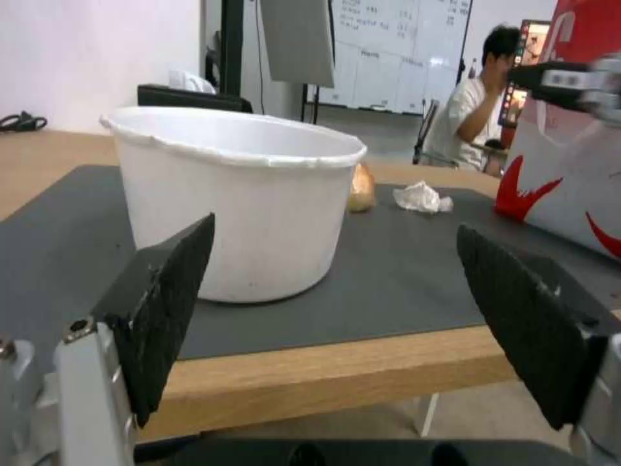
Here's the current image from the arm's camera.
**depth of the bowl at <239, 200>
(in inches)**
Approximately 8.1 in.

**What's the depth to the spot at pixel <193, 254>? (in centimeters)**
About 10.8 cm from the camera.

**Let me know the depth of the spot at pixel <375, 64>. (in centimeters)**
290.6 cm or so.

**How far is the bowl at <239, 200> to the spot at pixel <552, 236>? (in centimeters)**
They're about 52.0 cm apart.

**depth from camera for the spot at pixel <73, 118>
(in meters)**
0.672 m or so.

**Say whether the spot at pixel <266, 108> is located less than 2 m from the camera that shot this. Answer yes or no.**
No

